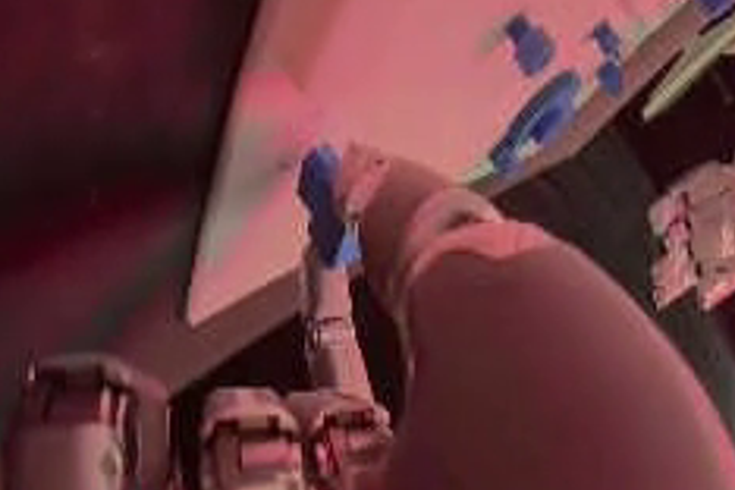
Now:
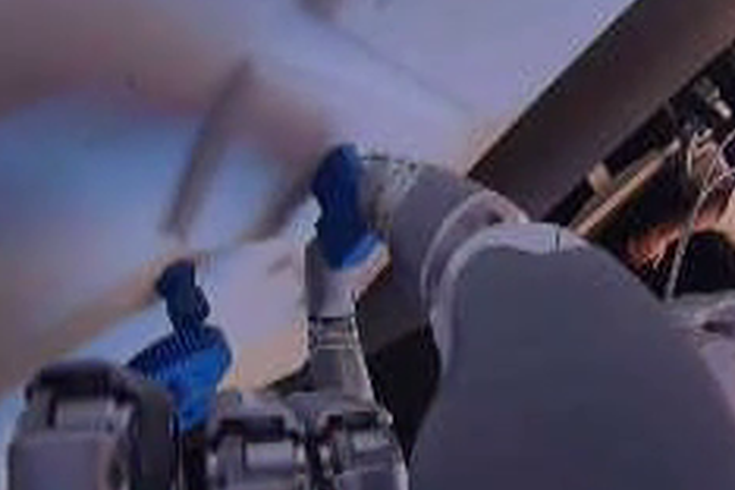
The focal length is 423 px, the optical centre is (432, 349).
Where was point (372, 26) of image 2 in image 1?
out of view
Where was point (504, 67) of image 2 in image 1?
out of view
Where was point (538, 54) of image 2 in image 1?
out of view
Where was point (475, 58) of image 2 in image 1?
out of view
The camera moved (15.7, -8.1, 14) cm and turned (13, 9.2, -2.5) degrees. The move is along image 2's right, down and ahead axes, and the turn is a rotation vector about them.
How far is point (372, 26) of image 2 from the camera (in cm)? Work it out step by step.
Match in image 1: out of view, so can't triangulate
Depth ≈ 9.1 cm
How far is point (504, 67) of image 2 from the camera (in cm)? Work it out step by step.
Match in image 1: out of view, so can't triangulate
Depth ≈ 15.3 cm
